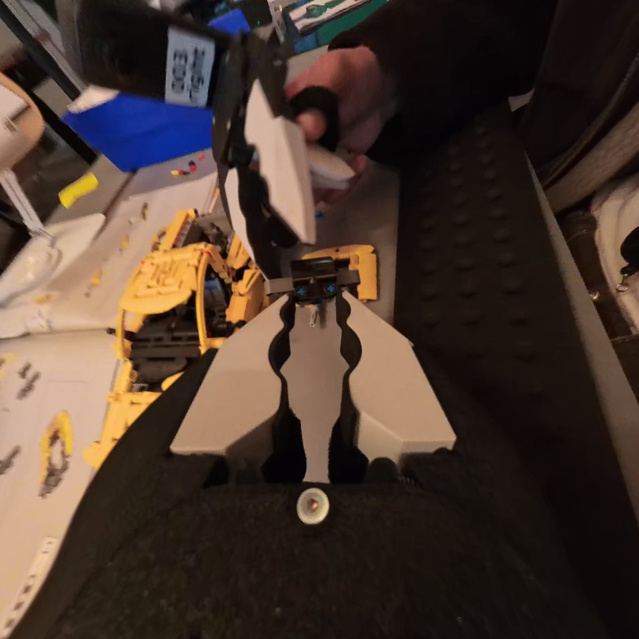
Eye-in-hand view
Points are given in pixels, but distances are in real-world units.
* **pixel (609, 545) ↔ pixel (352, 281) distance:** 0.153 m
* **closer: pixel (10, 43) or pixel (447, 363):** pixel (447, 363)
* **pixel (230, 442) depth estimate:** 0.064 m
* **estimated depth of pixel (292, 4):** 0.781 m
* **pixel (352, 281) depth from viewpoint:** 0.154 m
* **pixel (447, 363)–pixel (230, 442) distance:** 0.138 m
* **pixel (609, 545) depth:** 0.105 m
